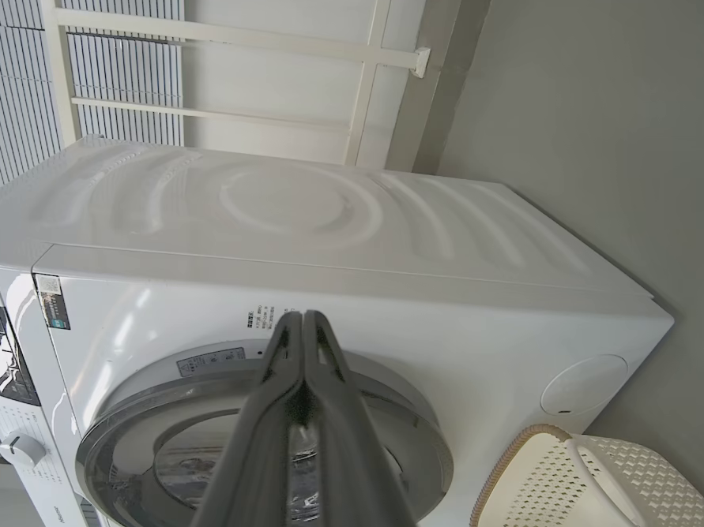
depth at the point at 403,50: 121.8 centimeters
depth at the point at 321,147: 138.1 centimeters
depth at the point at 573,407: 54.3 centimeters
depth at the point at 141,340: 38.9 centimeters
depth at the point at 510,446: 56.8 centimeters
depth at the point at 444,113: 116.6 centimeters
